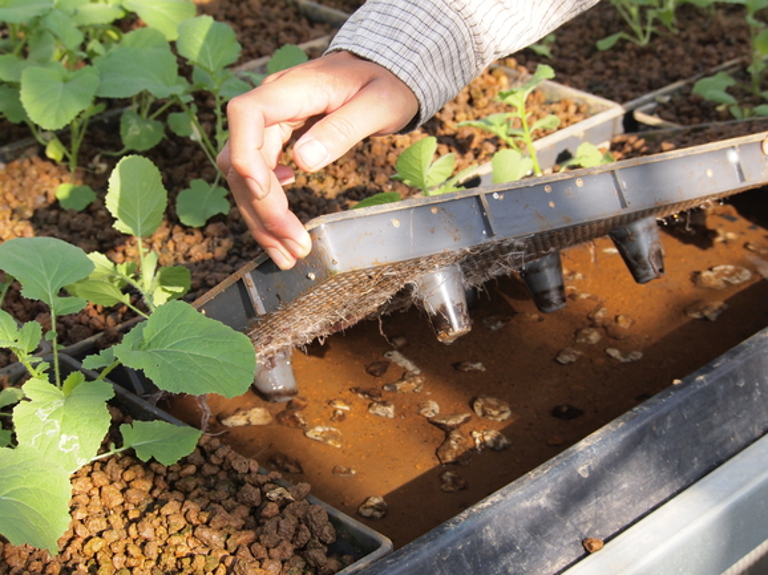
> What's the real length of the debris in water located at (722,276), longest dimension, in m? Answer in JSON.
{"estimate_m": 0.048}
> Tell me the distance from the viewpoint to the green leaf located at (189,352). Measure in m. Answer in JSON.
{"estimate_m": 0.769}
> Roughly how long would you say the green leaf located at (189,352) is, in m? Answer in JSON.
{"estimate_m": 0.081}
